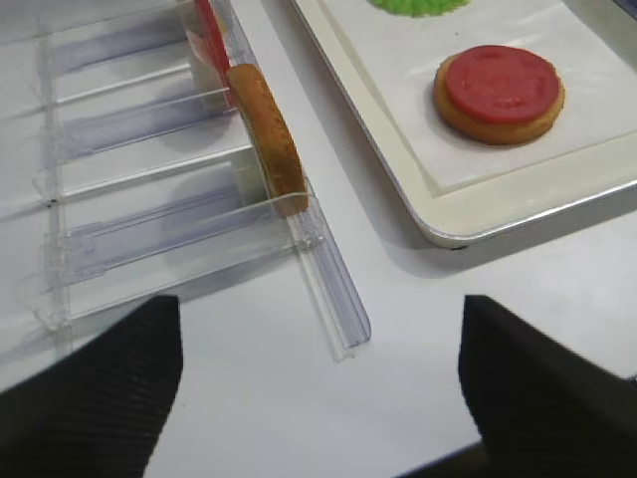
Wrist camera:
What distance is pixel [104, 96] from the camera at (m)? 0.428
Could you estimate how far pixel [145, 259] is from the camera (m)? 0.332
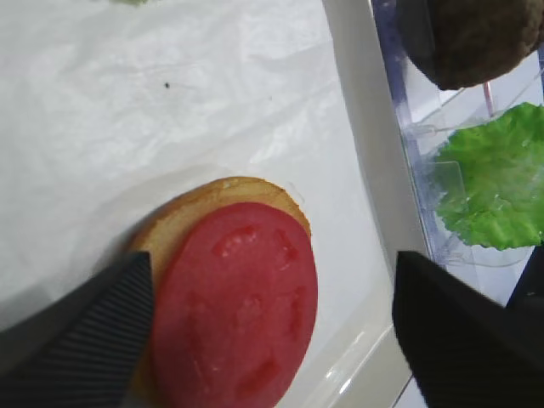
What distance is pixel [7, 24] from the camera at (m)? 0.128
Could you estimate how far pixel [448, 187] is from the camera (m)? 0.304
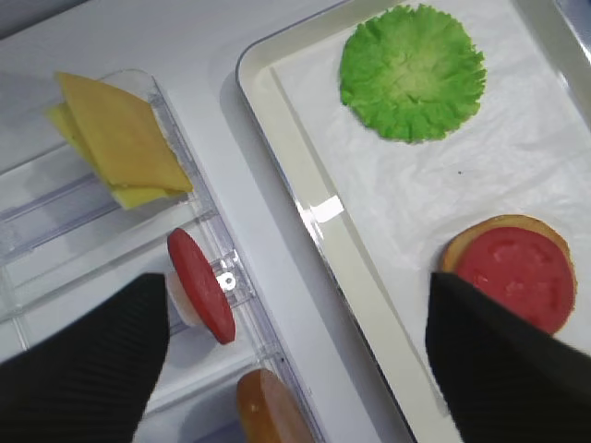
What distance is pixel [428, 74] from the camera at (m)? 0.368
Could you estimate how far pixel [415, 61] is from the camera (m)? 0.370
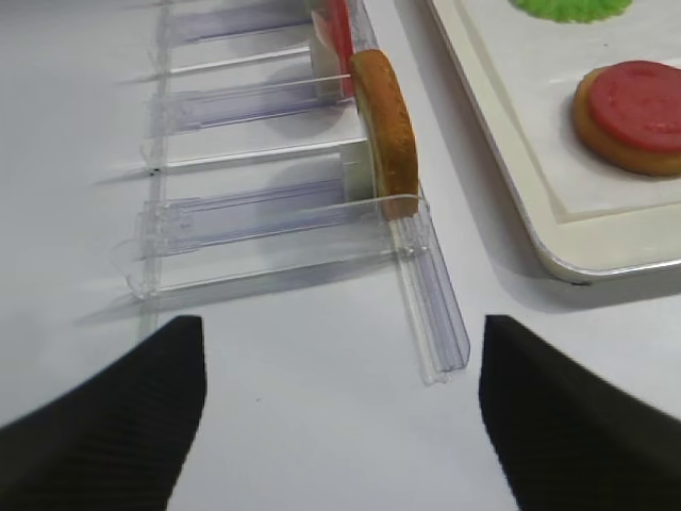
What distance is pixel [113, 359] from the camera at (m)? 0.301
Could you estimate how far pixel [81, 433] is from the camera (m)? 0.070
